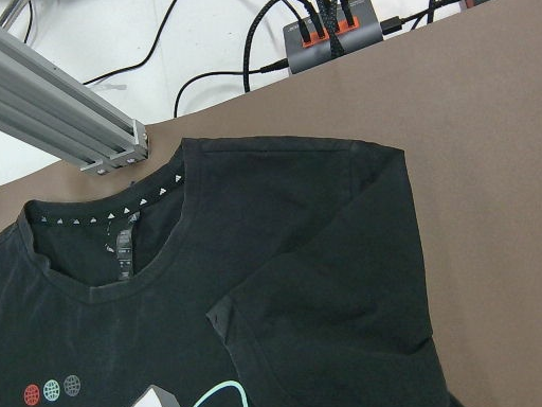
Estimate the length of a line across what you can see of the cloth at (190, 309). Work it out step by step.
Physical span ≈ 21.8 cm
Edge pixels: (190, 140), (190, 406)
Span in the image = 406 - 140 = 266 px
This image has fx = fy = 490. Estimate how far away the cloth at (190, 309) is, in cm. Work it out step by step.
Distance from the camera = focal length × physical span / span in the image = 490 × 21.8 / 266 = 40.2 cm
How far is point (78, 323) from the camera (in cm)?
44.0
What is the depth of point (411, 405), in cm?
30.1
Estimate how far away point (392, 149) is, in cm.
36.4
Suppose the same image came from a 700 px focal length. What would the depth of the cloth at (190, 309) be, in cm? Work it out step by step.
Distance from the camera = focal length × physical span / span in the image = 700 × 21.8 / 266 = 57.4 cm
